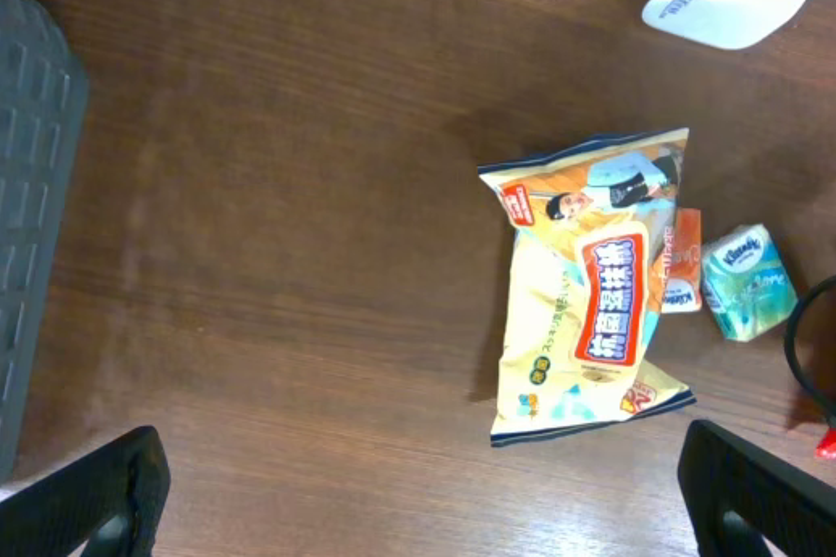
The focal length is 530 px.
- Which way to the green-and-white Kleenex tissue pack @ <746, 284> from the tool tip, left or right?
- Right.
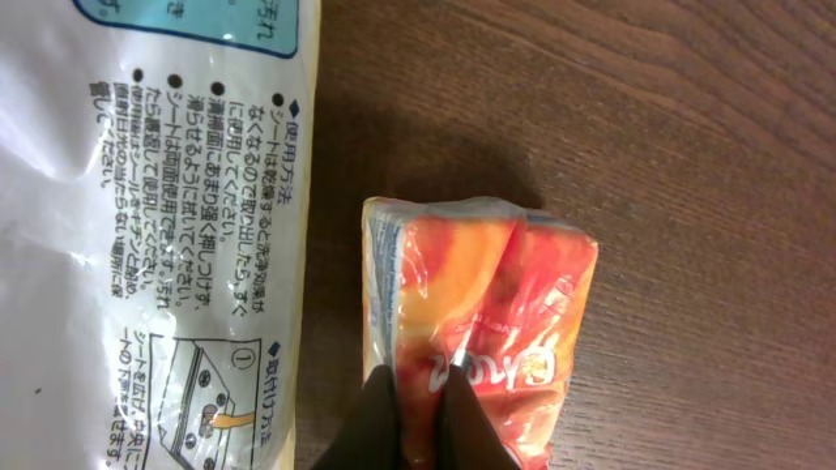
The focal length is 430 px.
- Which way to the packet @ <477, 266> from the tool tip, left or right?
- Right.
